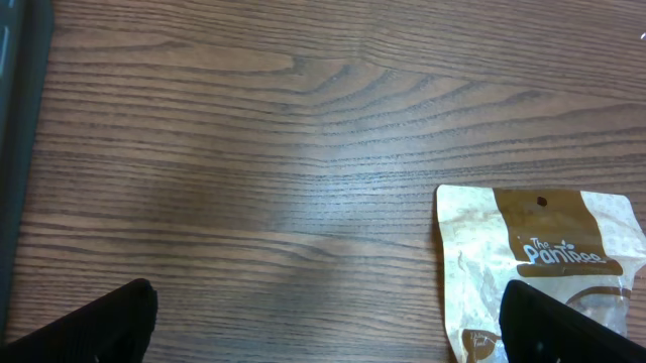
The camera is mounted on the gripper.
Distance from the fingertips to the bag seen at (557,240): 20.7 centimetres.
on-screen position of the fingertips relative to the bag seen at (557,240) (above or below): Below.
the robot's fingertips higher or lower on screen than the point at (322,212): Lower.
